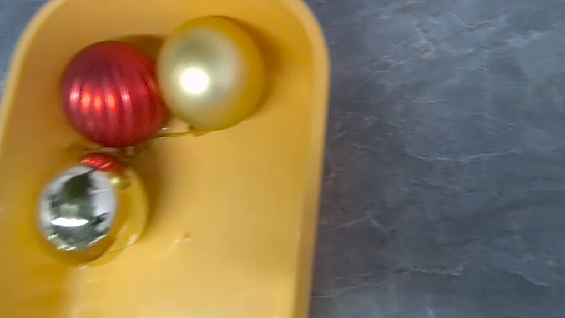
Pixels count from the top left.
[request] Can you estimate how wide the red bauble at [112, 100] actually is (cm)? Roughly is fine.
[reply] 5 cm
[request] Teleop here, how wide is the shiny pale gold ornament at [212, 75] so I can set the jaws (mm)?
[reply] 56 mm
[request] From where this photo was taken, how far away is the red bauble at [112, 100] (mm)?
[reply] 202 mm
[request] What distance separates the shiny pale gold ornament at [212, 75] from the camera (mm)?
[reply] 192 mm
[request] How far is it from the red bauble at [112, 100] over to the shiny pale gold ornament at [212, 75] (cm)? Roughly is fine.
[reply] 6 cm
